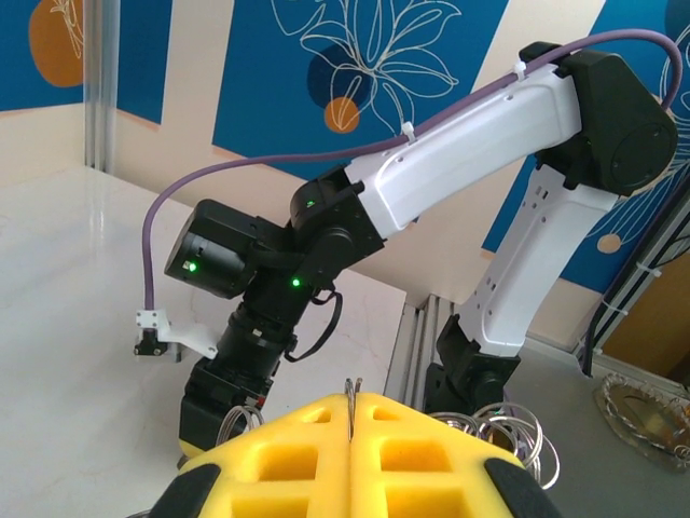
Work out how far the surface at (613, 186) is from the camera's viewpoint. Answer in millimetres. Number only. 345
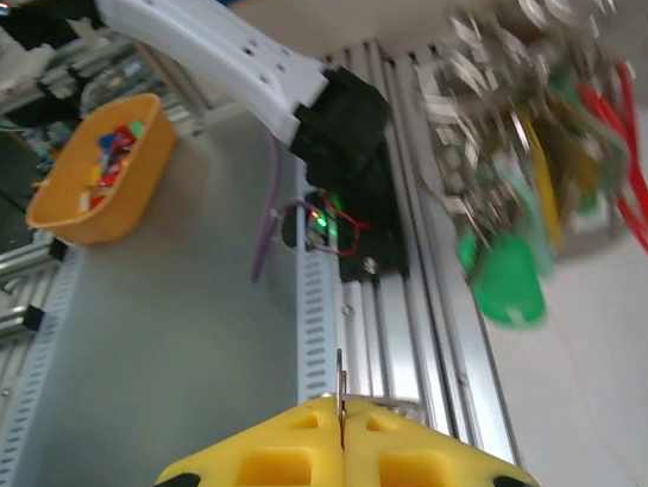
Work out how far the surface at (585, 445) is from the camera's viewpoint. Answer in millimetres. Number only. 310
